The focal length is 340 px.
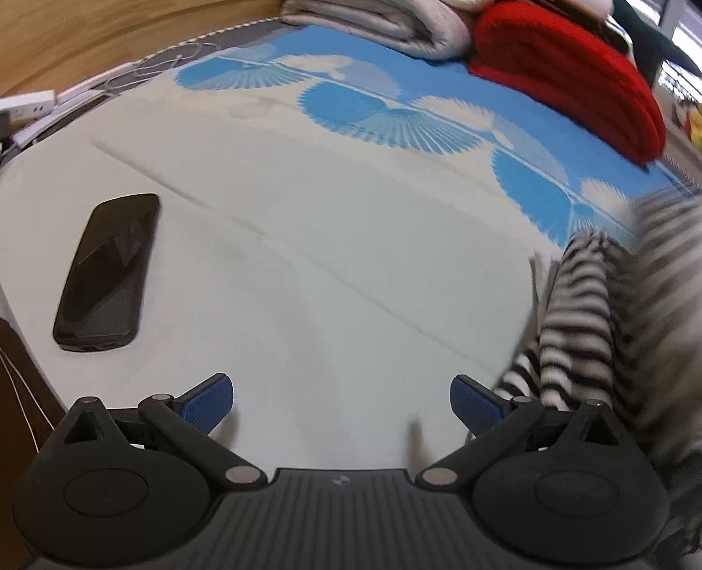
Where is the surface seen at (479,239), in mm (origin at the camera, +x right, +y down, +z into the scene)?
(124, -44, 306)

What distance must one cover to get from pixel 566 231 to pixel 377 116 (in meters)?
0.30

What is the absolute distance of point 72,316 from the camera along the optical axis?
0.20 meters

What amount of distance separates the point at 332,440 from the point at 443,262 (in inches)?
6.83

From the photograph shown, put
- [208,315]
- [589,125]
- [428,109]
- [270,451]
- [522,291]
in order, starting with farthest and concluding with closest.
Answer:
[589,125], [428,109], [522,291], [208,315], [270,451]

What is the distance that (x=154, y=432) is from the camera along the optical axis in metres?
0.07

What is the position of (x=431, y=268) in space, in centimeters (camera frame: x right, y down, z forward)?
(6.7, -1.4, 27.6)

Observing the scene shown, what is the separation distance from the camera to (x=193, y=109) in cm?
40.6

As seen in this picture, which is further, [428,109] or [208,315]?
[428,109]

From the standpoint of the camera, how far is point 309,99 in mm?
447

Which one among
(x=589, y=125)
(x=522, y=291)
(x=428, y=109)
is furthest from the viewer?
(x=589, y=125)

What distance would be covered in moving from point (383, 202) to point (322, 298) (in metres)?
0.13

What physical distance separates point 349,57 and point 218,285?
625 mm

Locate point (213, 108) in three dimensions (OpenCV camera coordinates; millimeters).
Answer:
(-198, -258, 409)

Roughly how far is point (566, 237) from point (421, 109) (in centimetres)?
30.0

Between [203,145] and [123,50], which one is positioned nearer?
[203,145]

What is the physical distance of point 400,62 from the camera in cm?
63.8

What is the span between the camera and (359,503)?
0.05 metres

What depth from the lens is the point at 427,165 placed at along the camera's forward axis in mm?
371

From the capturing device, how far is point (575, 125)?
63.3cm

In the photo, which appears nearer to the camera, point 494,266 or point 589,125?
point 494,266

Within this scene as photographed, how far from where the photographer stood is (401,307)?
0.25 metres

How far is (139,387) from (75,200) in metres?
0.26
